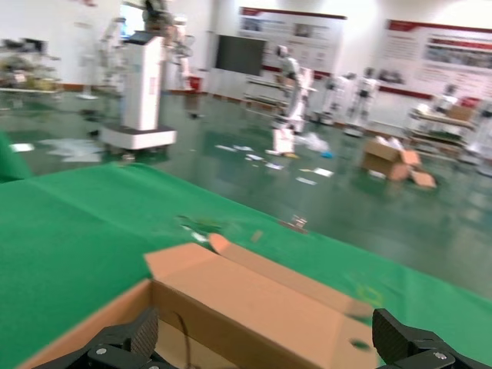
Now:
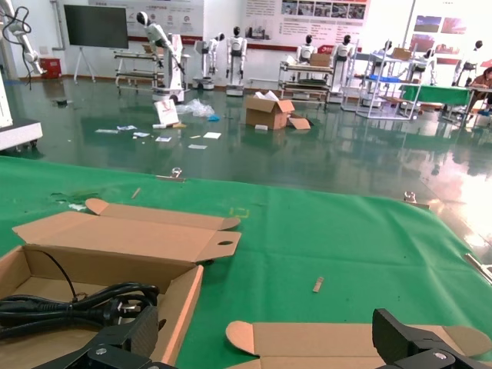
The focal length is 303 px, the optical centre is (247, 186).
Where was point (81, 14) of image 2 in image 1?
[229, 43]
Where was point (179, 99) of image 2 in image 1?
[296, 129]
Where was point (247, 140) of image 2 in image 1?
[358, 184]
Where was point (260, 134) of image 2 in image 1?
[373, 181]
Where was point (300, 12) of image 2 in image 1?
[446, 60]
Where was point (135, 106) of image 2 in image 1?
[254, 129]
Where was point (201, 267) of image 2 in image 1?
out of view
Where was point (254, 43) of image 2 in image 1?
[383, 85]
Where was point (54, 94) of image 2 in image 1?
[190, 107]
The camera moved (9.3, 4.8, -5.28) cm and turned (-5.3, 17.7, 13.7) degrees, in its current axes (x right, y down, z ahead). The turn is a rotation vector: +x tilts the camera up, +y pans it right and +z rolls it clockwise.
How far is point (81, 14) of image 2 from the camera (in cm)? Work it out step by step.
Same point in image 1: (229, 43)
Lens distortion: small
With the camera's turn undone = (229, 43) rotated by (5.3, -17.7, -13.7) degrees = (84, 14)
Disparity in x = 84 - 81 = 3 px, too small to triangulate
Depth ≈ 561.3 cm
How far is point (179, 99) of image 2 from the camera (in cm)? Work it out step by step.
Same point in image 1: (296, 129)
Lens distortion: small
With the camera's turn undone = (296, 129) rotated by (5.3, -17.7, -13.7) degrees = (184, 100)
Disparity in x = 184 - 179 = 5 px, too small to triangulate
Depth ≈ 522.7 cm
